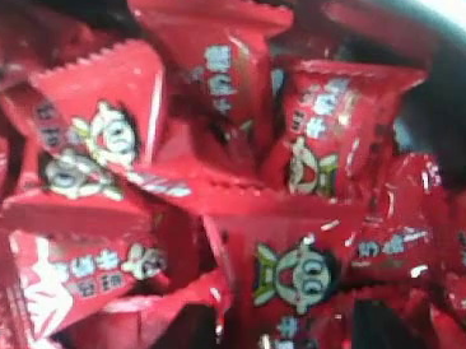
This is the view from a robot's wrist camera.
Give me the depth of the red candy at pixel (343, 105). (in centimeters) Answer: 11.8 centimetres
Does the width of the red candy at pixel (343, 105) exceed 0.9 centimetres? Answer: yes
